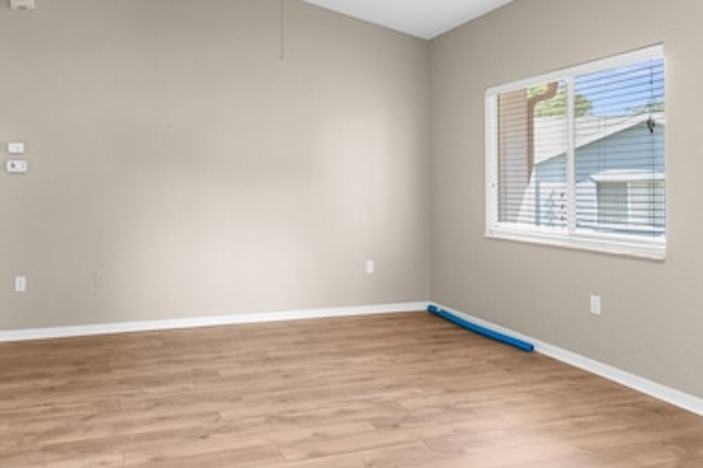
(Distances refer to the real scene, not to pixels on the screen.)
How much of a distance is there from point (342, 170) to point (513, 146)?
4.93 feet

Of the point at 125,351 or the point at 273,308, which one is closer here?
the point at 125,351

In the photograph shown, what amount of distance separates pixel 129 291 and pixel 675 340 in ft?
12.4

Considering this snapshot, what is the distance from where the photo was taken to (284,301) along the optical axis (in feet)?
16.1

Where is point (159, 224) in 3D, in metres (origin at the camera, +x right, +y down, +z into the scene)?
(-1.67, -0.08, 4.34)

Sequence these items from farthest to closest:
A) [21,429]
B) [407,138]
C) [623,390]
[407,138] > [623,390] > [21,429]

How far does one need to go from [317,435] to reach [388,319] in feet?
7.86

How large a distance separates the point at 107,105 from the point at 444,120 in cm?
317

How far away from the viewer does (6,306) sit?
3898 mm

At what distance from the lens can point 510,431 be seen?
293 cm

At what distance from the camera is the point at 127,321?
4.31 metres

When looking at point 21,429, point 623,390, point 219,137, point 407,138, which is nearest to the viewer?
point 21,429

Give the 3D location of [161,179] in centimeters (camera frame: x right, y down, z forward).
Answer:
(-166, -47, 432)

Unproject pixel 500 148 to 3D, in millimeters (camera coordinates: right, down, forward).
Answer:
(1260, -776, 4797)

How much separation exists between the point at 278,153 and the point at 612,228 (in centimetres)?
264

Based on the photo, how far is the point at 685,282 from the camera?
3.34 m

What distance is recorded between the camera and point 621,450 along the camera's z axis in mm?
2805

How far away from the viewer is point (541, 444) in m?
2.81

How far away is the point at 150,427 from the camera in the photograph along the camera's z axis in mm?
2681

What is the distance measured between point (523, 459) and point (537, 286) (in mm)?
1897

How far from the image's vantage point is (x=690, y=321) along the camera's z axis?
333cm

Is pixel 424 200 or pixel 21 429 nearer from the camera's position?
pixel 21 429

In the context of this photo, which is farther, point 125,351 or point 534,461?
point 125,351
